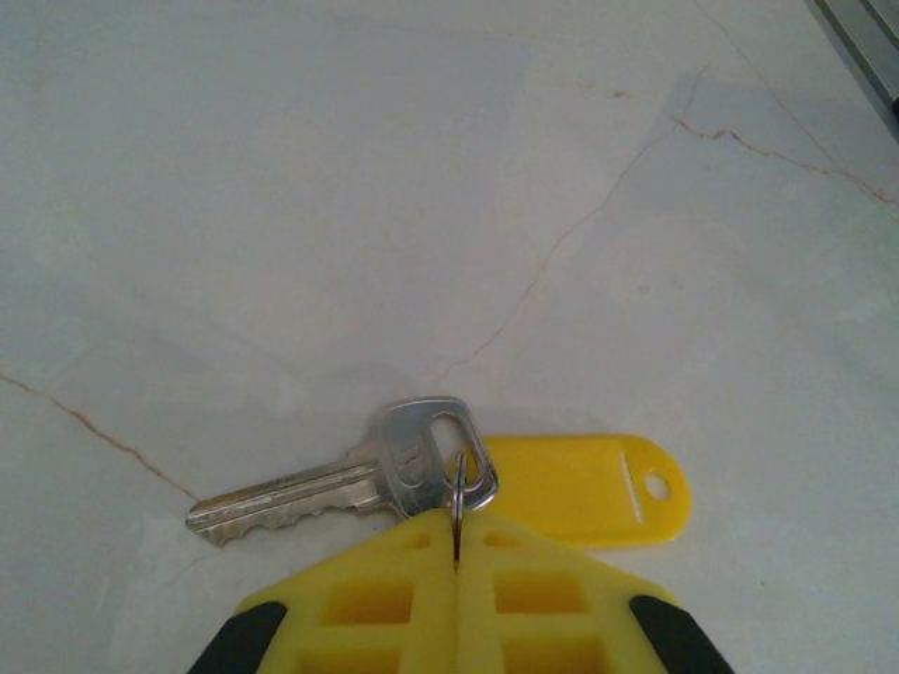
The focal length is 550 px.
Q1. If this image were displayed normally, would the yellow plastic tag located at (590, 486) show up on the left or right half?
A1. Right.

Q2. If a gripper meant to grasp the leftmost of the yellow plastic tag located at (590, 486) or the silver key located at (330, 489) in the image slipped onto the other one, which did it end up grasping?
A2. The yellow plastic tag.

